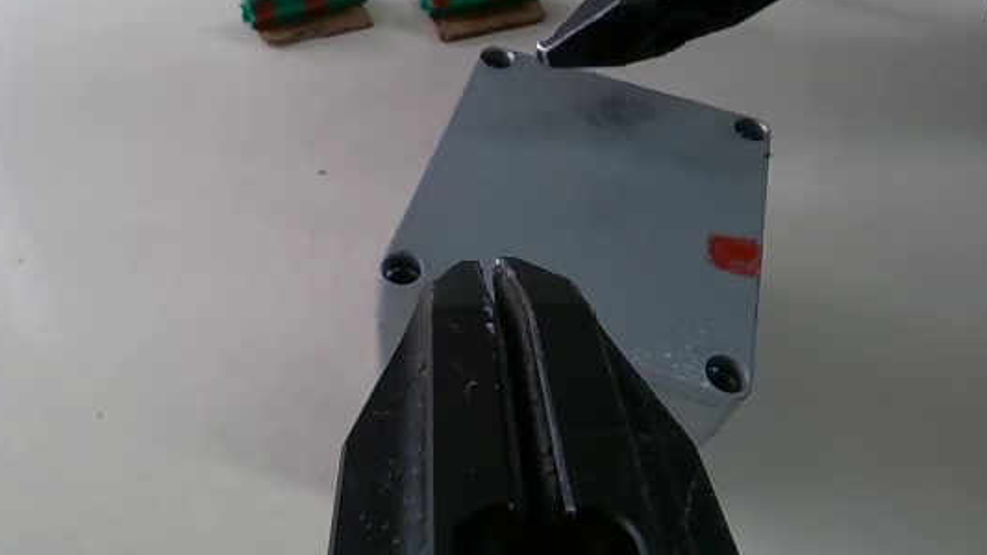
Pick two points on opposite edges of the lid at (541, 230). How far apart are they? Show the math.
Real span ~ 7.3 cm
Edges: (412, 201), (760, 281)
Span in the image = sqrt((760 - 412)**2 + (281 - 201)**2) = 357 px
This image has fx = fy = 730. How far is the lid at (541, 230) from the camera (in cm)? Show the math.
Distance = focal length * real span / span in the image = 730 * 7.3 / 357 = 14.9 cm
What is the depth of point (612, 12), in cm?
15.6
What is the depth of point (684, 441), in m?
0.065
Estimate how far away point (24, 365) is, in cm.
18.6
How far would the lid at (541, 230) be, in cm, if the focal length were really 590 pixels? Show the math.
Distance = focal length * real span / span in the image = 590 * 7.3 / 357 = 12.1 cm
